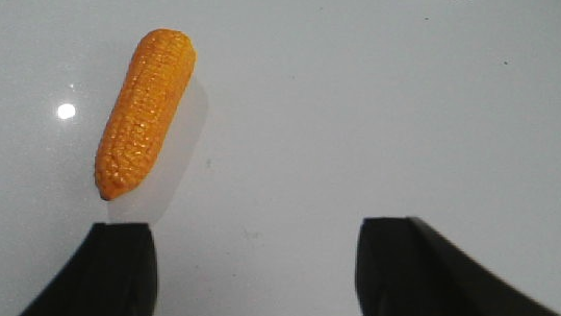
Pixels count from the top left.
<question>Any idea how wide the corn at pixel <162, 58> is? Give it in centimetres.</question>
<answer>Maybe 3.8 cm.</answer>
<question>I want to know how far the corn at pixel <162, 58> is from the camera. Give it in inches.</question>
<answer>Depth: 14.3 in.</answer>
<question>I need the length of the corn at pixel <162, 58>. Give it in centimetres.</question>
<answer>around 12.9 cm</answer>
